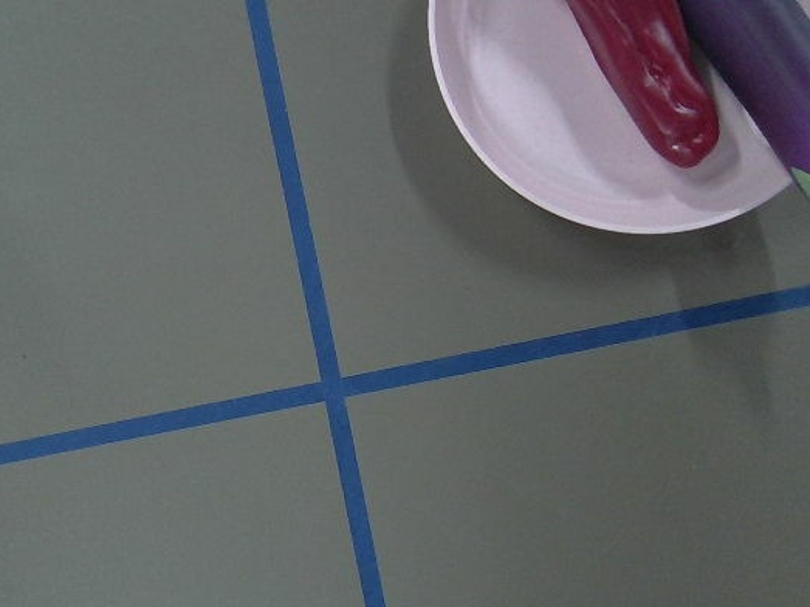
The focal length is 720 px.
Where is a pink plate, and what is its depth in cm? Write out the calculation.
Location: (531, 101)
Opposite edges: (429, 15), (744, 213)
Span in pixels = √((744 − 429)² + (213 − 15)²) = 372 px
Actual span ≈ 16.8 cm
Depth = focal length × actual span / span in pixels = 720 × 16.8 / 372 = 32.5 cm
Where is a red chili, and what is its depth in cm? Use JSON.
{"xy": [621, 0], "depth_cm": 31.7}
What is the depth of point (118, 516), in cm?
36.7
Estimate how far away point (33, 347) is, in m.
0.369
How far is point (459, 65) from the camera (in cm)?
34.3
